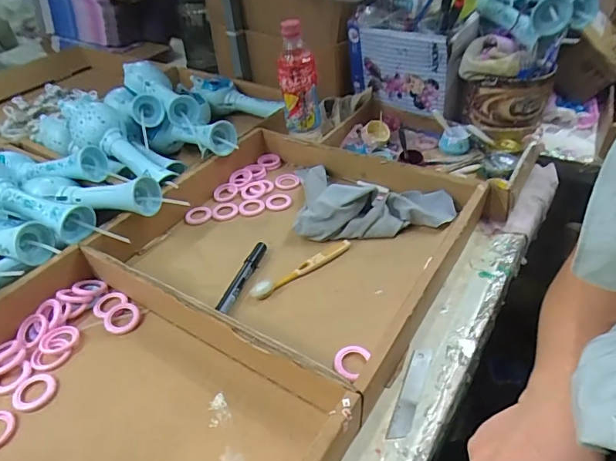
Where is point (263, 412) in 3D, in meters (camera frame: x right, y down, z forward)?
(-0.039, 0.162, 0.383)

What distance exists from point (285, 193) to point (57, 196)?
0.30 metres

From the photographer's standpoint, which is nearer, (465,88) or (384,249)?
(384,249)

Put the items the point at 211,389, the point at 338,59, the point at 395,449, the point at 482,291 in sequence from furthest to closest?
the point at 338,59 > the point at 482,291 > the point at 211,389 > the point at 395,449

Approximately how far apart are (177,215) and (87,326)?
194 mm

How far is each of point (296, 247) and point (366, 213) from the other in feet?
0.33

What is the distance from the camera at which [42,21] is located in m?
1.18

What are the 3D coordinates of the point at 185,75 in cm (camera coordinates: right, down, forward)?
(-25.1, -31.8, 89.2)

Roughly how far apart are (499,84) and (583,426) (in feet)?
1.78

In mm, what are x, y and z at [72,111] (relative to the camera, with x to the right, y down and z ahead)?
(-357, -180, 656)

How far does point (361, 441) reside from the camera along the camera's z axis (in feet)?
1.19

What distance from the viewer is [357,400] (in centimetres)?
33.1

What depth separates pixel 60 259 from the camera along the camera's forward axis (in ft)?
1.59

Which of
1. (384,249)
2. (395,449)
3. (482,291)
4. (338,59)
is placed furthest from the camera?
(338,59)

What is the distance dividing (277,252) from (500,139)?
16.32 inches

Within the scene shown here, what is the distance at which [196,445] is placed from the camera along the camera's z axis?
361mm

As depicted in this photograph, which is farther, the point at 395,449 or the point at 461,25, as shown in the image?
the point at 461,25

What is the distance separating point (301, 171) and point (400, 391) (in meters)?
0.39

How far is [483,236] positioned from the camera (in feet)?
1.82

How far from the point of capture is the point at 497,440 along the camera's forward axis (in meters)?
0.29

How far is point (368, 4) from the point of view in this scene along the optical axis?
73.7 centimetres

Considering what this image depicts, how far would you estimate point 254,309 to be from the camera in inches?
18.65

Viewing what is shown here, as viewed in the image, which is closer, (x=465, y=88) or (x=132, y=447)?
(x=132, y=447)
